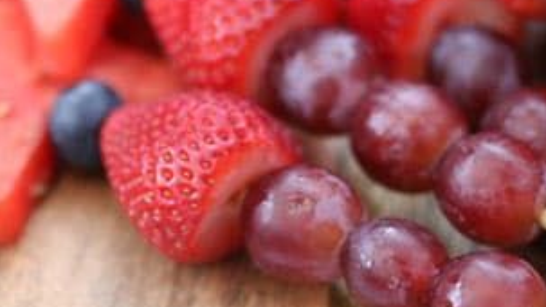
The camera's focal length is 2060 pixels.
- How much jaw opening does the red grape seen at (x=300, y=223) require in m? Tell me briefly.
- 0.021 meters or so.
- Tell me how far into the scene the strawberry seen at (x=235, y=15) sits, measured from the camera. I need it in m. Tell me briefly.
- I'd estimate 0.398 meters.
